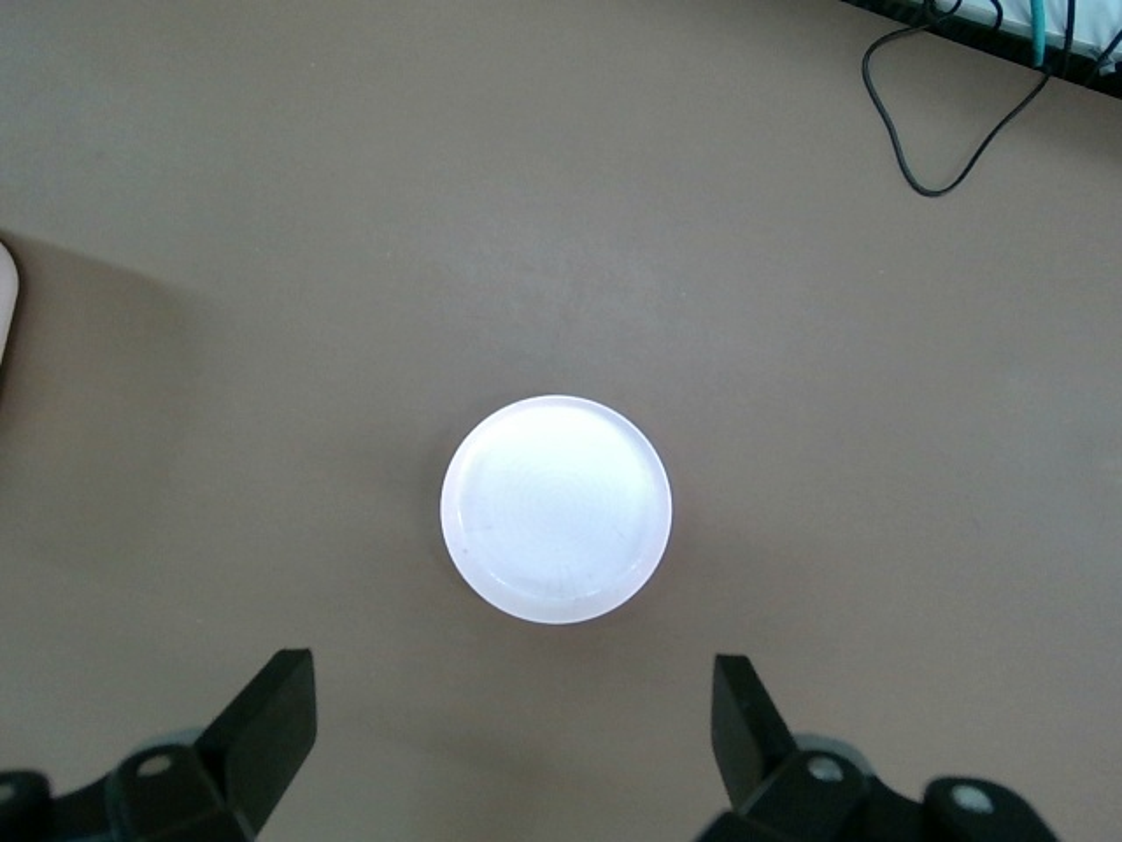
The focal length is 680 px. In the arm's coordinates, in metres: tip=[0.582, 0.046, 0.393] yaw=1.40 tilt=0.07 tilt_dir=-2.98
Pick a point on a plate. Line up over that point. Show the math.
Plate: pixel (554, 499)
Where the gripper would land: (559, 474)
Error right in the image ≈ -0.005 m
Error up in the image ≈ -0.019 m
Image right, in the arm's axes = (cos(yaw), sin(yaw)) = (cos(1.40), sin(1.40)) = (0.170, 0.985)
Image up, in the arm's axes = (-sin(yaw), cos(yaw)) = (-0.985, 0.170)
Move = error right * image right + error up * image up = -0.005 * (0.170, 0.985) + (-0.019) * (-0.985, 0.170) = (0.018, -0.008) m
New position = tip + move = (0.582, 0.046) + (0.018, -0.008) = (0.600, 0.038) m
Length of the move = sqrt(0.018^2 + (-0.008)^2) = 0.01970 m
Lined up before moving (within 0.02 m)? 0.01970 < 0.02, so yes
